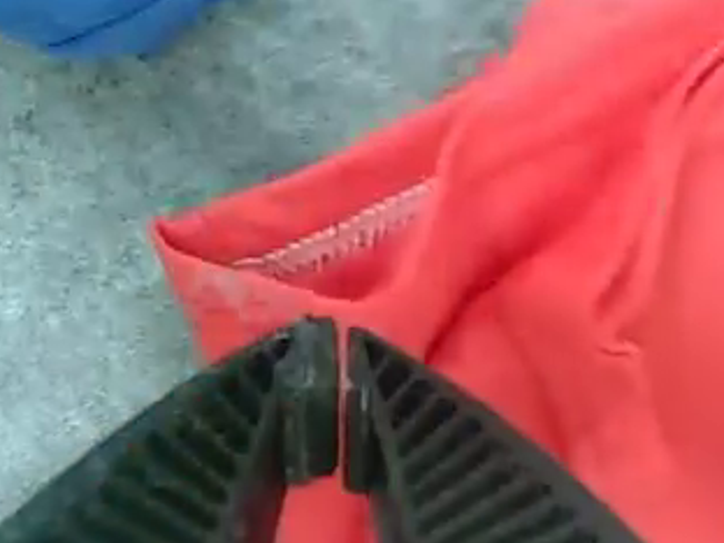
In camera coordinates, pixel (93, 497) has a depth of 3.9 inches.
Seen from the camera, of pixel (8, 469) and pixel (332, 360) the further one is pixel (8, 469).
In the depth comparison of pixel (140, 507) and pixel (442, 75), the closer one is pixel (140, 507).
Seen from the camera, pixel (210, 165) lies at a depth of 7.8 inches.
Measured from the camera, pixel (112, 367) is 8.2 inches away.
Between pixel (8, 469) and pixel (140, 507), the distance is 4.9 inches.
